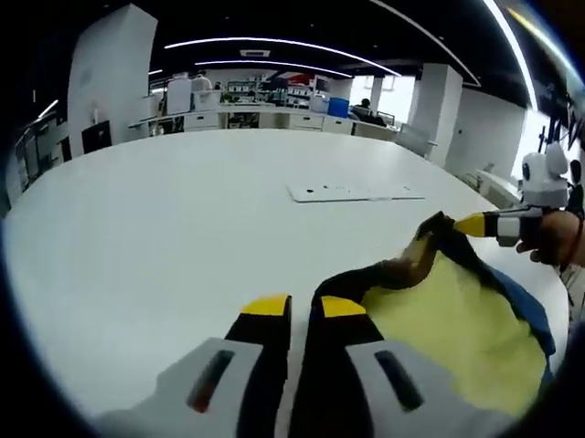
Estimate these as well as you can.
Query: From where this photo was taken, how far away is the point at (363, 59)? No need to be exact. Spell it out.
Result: three thousand seven hundred ninety-six millimetres
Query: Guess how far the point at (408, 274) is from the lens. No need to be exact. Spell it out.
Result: one hundred fifty-one millimetres
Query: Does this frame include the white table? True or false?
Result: true
